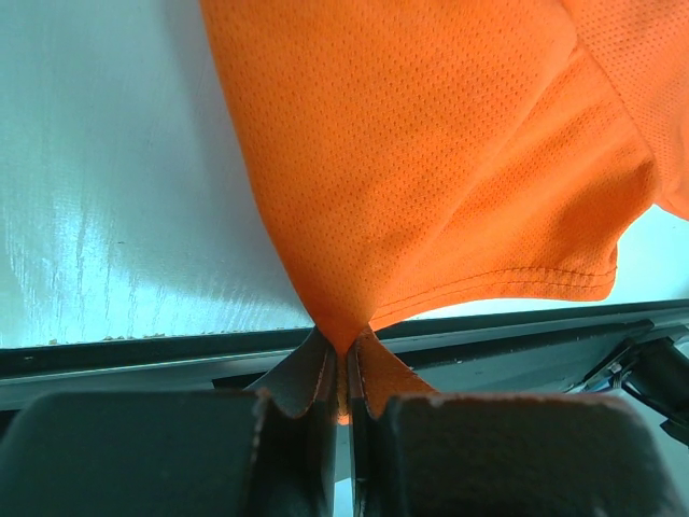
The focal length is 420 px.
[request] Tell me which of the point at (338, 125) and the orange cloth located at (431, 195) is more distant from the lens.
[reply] the orange cloth located at (431, 195)
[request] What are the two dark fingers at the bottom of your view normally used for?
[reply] They are used for gripping and holding objects.
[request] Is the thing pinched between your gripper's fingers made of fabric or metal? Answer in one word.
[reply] Fabric
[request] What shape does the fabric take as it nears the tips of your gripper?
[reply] It narrows to a point, like a funnel.
